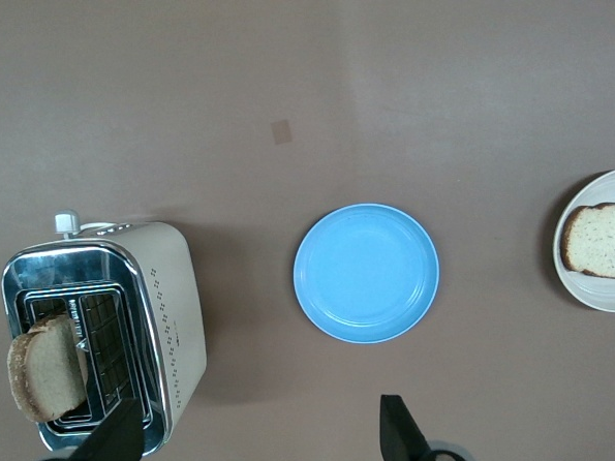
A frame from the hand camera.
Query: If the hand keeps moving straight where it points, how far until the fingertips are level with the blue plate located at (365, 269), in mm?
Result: 402 millimeters.
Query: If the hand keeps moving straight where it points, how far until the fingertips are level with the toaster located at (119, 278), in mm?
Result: 236 millimeters.
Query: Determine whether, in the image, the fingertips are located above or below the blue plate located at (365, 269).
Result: Below.
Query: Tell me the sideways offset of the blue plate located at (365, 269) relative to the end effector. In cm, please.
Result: 11.6 centimeters right.
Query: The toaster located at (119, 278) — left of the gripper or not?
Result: Yep.
